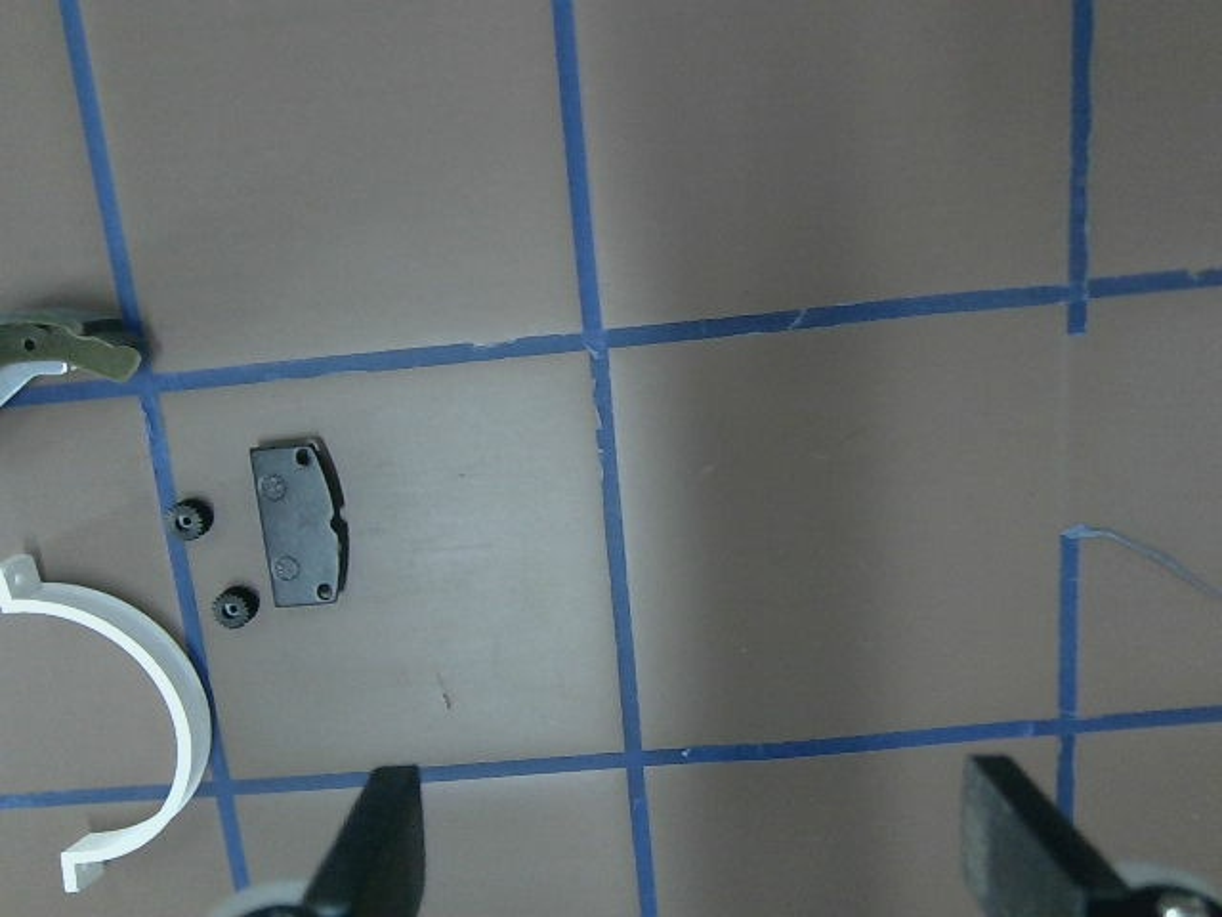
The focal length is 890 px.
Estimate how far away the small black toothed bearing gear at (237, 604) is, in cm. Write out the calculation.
True span ≈ 2.5 cm
Endpoints: (216, 619), (256, 593)
Span in the image = √((256 - 216)² + (619 - 593)²) = 48 px
Depth = focal length · true span / span in the image = 890 · 2.5 / 48 = 46.4 cm
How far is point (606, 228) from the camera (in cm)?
44.3
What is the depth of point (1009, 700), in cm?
48.9
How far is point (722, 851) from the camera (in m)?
0.514
